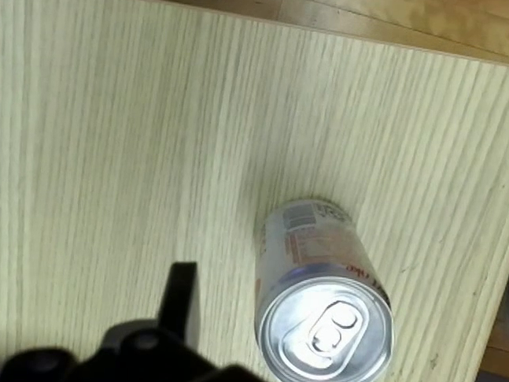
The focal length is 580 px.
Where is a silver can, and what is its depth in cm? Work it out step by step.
Location: (322, 304)
Edge pixels: (256, 298), (388, 298)
Span in pixels = 388 - 256 = 132 px
Actual span ≈ 5.3 cm
Distance = focal length · actual span / span in pixels = 580 · 5.3 / 132 = 23.3 cm
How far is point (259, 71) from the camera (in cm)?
30.0
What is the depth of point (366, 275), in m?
0.23
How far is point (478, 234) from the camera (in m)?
0.33
